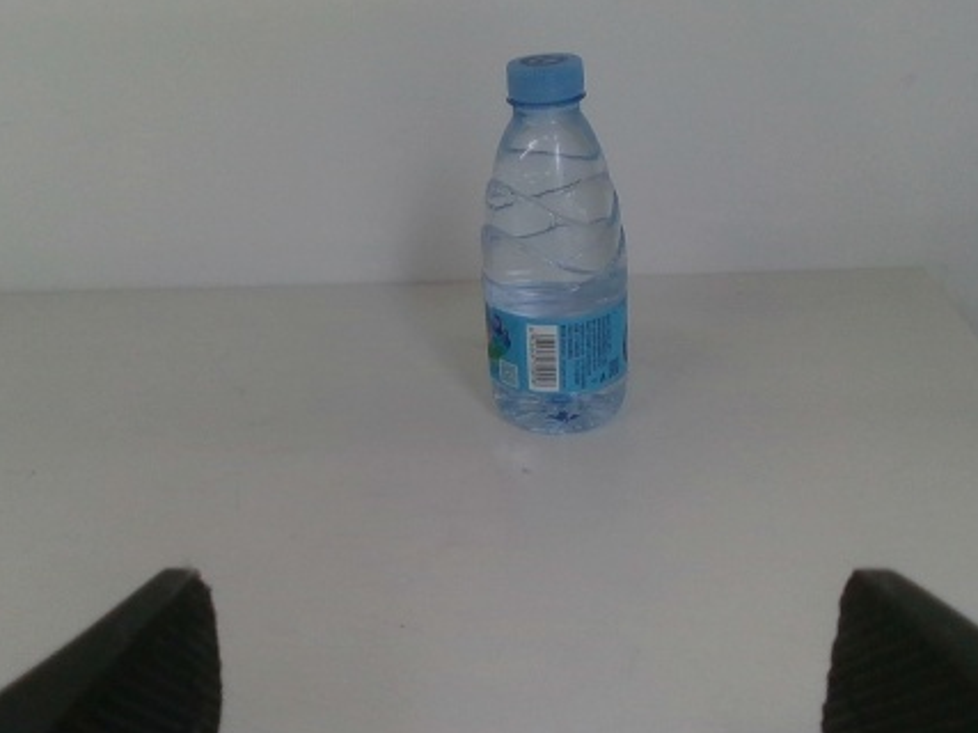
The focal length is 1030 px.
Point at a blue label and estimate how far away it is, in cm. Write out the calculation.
Location: (550, 353)
Endpoints: (489, 350), (627, 346)
Size in the image = √((627 − 489)² + (350 − 346)²) = 138 px
True size ≈ 6.4 cm
Depth = focal length × true size ÷ size in the image = 1030 × 6.4 ÷ 138 = 47.8 cm
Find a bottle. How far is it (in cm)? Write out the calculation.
Location: (555, 273)
Endpoints: (544, 56), (562, 431)
Size in the image = √((562 − 544)² + (431 − 56)²) = 375 px
True size ≈ 16.9 cm
Depth = focal length × true size ÷ size in the image = 1030 × 16.9 ÷ 375 = 46.4 cm
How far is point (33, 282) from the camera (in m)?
0.682
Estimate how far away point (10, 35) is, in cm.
60.2
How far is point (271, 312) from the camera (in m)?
0.635
